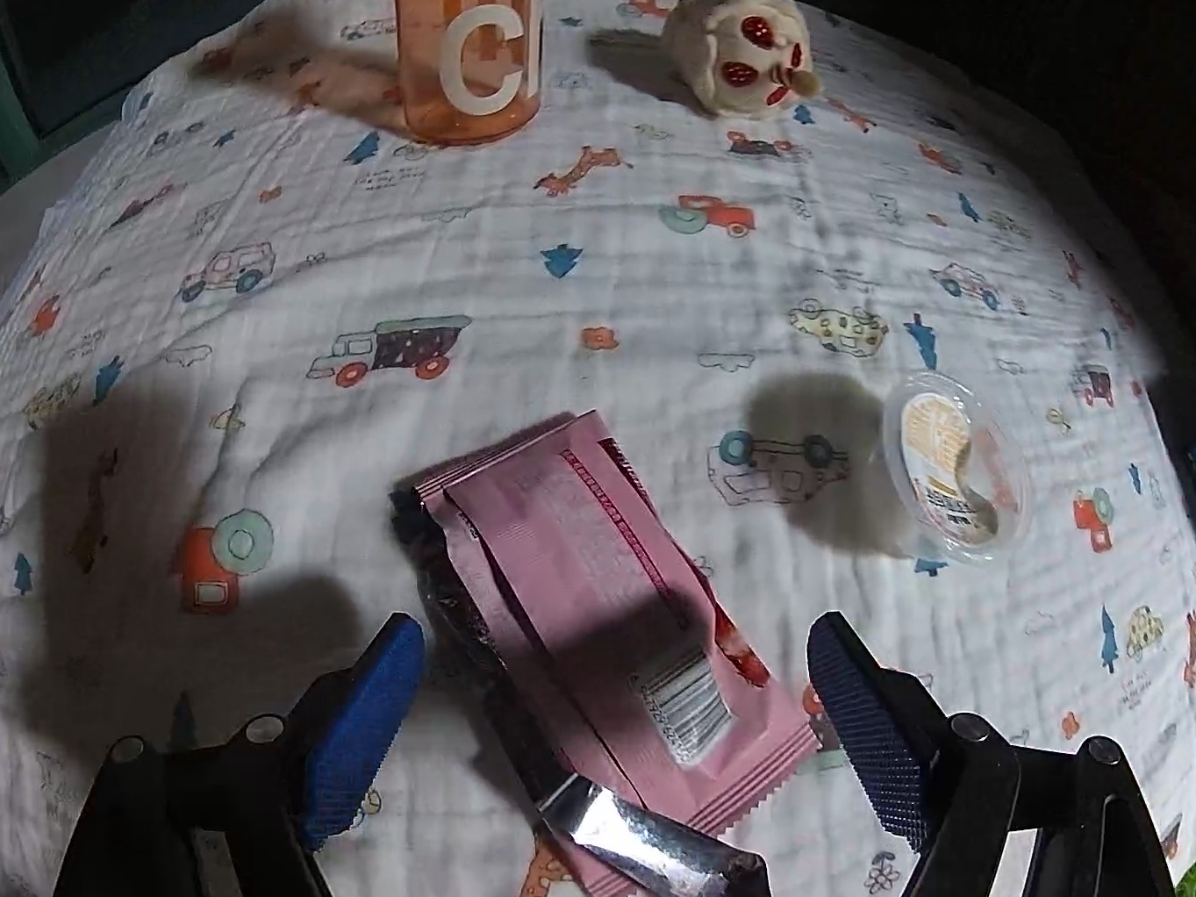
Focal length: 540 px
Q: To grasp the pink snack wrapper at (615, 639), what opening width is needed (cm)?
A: 5.7
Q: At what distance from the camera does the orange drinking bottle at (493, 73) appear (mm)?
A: 192
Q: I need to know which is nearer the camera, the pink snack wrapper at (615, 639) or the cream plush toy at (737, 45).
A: pink snack wrapper
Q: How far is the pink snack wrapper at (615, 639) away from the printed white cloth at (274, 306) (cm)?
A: 17.8
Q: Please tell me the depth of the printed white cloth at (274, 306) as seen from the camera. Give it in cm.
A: 17.6
